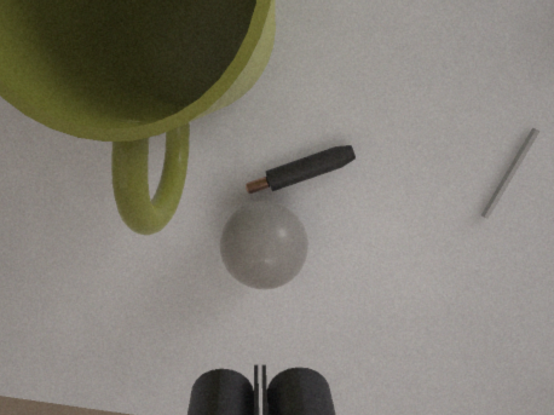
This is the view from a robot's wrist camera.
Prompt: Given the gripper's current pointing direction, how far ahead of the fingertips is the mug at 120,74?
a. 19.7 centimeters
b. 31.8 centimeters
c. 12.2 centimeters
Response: c. 12.2 centimeters

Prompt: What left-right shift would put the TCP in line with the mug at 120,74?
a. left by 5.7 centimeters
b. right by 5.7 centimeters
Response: a. left by 5.7 centimeters

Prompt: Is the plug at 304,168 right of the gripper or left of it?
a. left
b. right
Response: b. right

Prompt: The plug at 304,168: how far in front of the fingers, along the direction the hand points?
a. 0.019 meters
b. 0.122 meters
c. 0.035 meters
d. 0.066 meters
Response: b. 0.122 meters

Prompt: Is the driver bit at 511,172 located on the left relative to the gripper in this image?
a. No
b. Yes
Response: a. No

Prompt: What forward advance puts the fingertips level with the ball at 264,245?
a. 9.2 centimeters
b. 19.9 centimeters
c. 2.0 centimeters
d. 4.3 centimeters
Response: a. 9.2 centimeters

